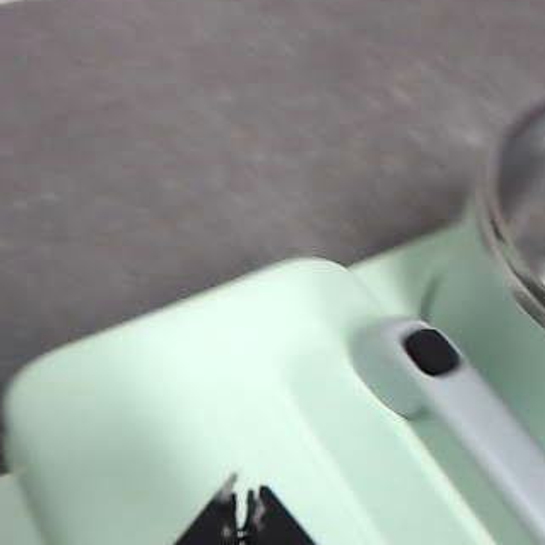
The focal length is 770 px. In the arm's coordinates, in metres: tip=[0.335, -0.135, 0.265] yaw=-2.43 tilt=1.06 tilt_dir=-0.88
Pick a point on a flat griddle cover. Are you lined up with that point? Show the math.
Flat griddle cover: pixel (182, 413)
Spot straight below the gripper: below the image
Gap right in the image ≈ -0.021 m
Gap up in the image ≈ 0.112 m
Image right, in the arm's axes = (cos(yaw), sin(yaw)) = (cos(-2.43), sin(-2.43)) = (-0.757, -0.653)
Image up, in the arm's axes = (-sin(yaw), cos(yaw)) = (0.653, -0.757)
Move = gap right · image right + gap up · image up = -0.021 · (-0.757, -0.653) + 0.112 · (0.653, -0.757) = (0.089, -0.071) m
Target = tip + move = (0.335, -0.135) + (0.089, -0.071) = (0.424, -0.206) m
Length of the move = √(0.089² + (-0.071)²) = 0.114 m
Lined up (within 0.02 m)? 0.114 ≥ 0.02, so no
